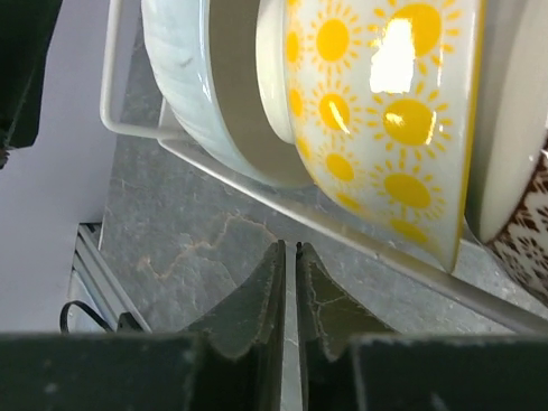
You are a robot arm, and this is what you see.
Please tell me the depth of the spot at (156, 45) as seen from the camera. 12.1 cm
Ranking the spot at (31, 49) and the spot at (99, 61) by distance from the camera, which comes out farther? the spot at (99, 61)
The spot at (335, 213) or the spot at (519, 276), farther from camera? the spot at (335, 213)
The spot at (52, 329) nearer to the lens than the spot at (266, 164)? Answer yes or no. no
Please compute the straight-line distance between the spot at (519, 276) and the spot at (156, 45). 10.6 cm
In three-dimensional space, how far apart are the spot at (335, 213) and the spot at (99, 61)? 47.1 cm
